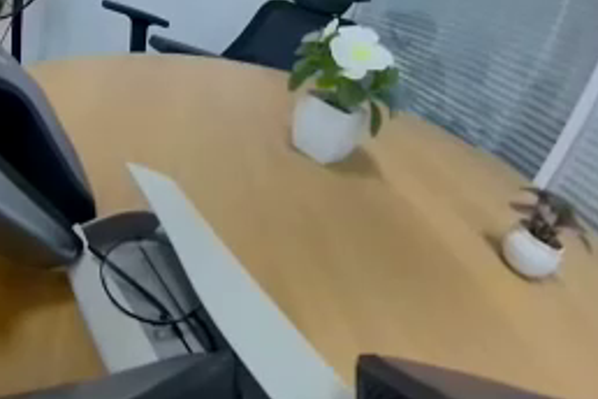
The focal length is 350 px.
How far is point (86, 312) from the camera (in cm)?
14.2
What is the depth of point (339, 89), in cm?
34.6
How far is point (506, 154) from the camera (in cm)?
79.1
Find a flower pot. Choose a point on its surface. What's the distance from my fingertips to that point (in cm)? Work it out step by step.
Where the fingertips would meet: at (280, 344), depth ≈ 10.7 cm
Flower pot: at (325, 133), depth ≈ 37.5 cm
Forward = object depth - fingertip depth = 37.5 - 10.7 = 26.8 cm
Right of the fingertips ≈ 3.3 cm
Down from the fingertips ≈ -10.5 cm
Straight-line distance = √(forward² + right² + down²) = √(26.8² + 3.3² + (-10.5)²) = 29.0 cm
